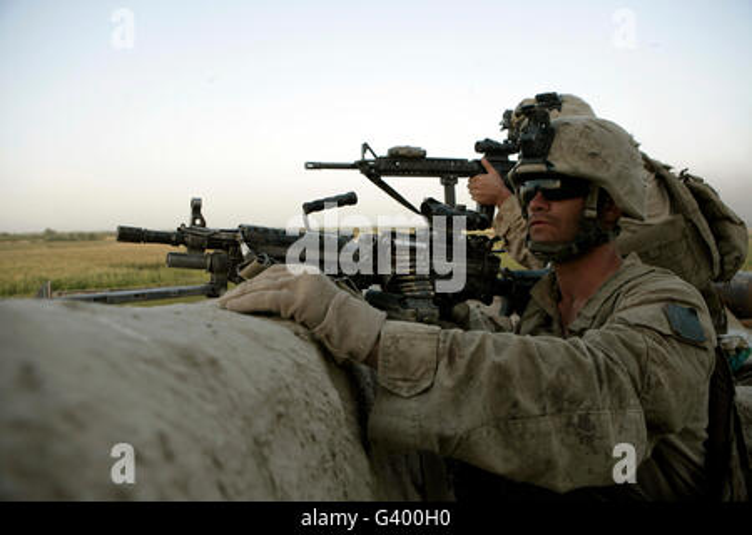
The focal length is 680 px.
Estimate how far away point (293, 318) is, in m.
1.129
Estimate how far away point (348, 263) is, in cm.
158.3
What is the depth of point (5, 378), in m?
0.647
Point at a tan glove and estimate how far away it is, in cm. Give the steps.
Position in the image: (311, 310)
Edge pixels: (239, 285), (378, 333)
Size in the image = √((378 − 239)² + (333 − 285)²) = 147 px
Physical size ≈ 24.0 cm
Distance = focal length × physical size ÷ size in the image = 680 × 24.0 ÷ 147 = 111.0 cm
